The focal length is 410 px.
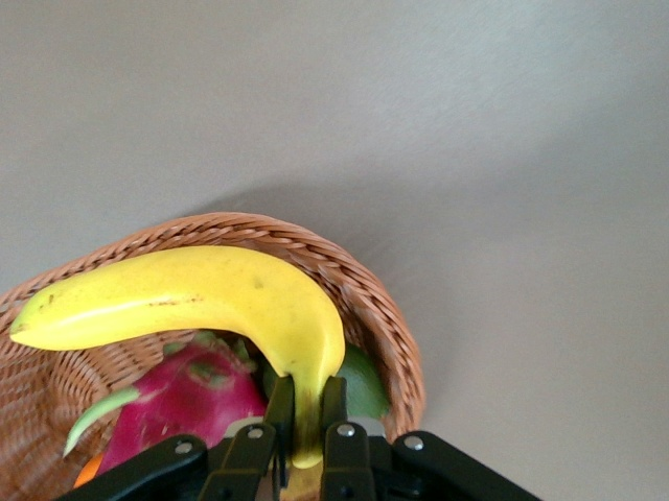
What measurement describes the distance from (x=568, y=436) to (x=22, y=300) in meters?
0.42

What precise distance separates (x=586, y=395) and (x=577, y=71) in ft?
0.82

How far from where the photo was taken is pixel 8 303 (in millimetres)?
259

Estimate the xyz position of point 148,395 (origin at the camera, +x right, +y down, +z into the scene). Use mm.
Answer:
(-114, 87, 244)

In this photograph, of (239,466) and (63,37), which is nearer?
(239,466)

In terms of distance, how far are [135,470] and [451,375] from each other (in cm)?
27.6

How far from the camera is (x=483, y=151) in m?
0.29

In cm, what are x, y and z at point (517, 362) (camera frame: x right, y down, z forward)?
(14.6, 8.9, 32.5)

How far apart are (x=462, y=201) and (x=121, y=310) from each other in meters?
0.24

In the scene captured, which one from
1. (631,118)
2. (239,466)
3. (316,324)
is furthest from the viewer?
(631,118)

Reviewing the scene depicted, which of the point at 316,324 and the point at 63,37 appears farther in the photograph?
the point at 63,37

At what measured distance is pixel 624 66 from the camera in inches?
11.00

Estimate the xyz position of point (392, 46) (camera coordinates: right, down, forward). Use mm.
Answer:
(39, -146, 285)

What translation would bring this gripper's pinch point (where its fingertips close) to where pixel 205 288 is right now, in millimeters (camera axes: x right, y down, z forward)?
(-43, -45, 0)

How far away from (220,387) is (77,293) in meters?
0.11

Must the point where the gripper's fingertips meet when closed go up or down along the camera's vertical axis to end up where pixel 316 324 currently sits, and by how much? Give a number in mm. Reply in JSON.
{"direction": "up", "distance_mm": 33}

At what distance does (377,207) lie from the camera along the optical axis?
30.7 cm

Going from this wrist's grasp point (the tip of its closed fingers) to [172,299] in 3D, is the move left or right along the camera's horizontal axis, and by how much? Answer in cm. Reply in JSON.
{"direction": "left", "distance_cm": 5.7}

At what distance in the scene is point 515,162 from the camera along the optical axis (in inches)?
11.63

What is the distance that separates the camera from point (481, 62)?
284 millimetres

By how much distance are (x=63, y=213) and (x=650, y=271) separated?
18.15 inches

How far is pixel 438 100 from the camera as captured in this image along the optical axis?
290 mm

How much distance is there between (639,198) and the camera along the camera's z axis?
0.970 feet

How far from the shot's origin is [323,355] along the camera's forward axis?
0.479 ft

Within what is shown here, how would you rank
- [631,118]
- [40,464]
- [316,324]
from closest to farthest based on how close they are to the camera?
[316,324] < [631,118] < [40,464]

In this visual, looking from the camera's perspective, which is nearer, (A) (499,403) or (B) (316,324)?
(B) (316,324)

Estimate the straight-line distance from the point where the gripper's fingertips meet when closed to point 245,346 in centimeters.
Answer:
14.5
